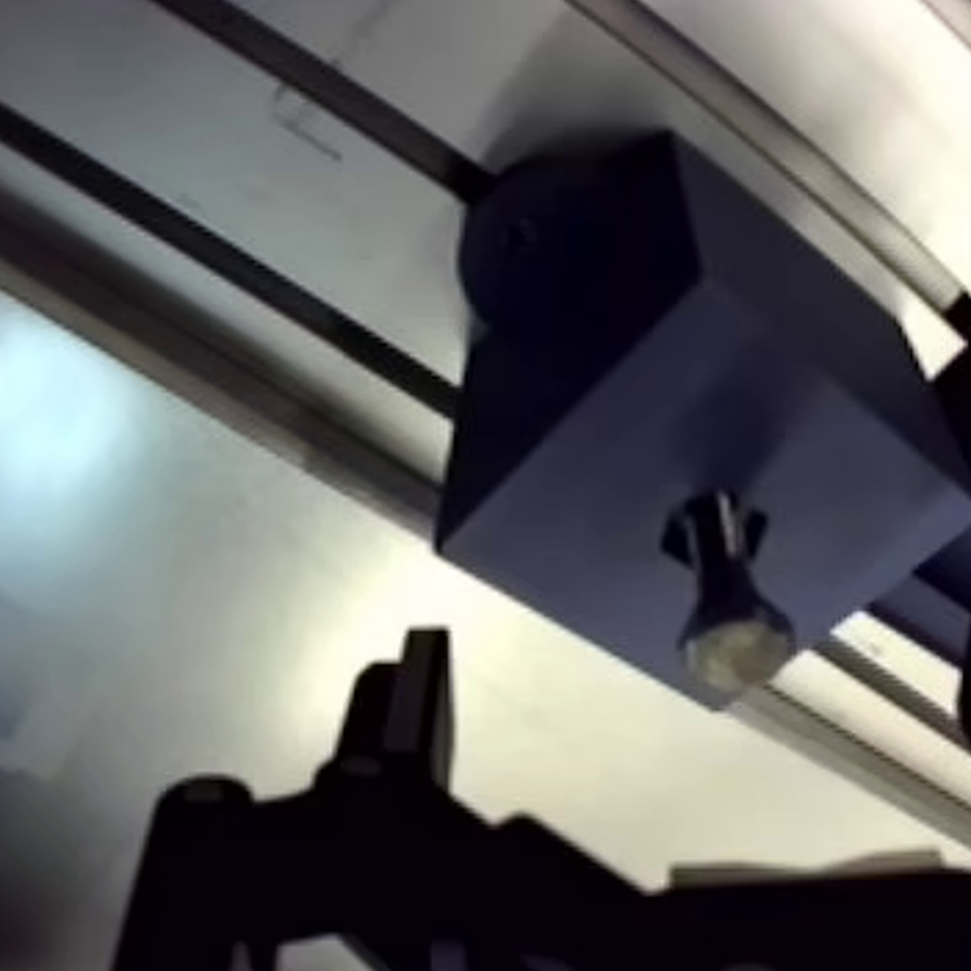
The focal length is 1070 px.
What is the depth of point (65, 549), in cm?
28.0
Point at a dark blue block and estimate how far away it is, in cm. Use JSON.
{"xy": [701, 410], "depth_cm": 17.5}
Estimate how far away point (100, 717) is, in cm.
33.0
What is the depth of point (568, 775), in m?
0.338
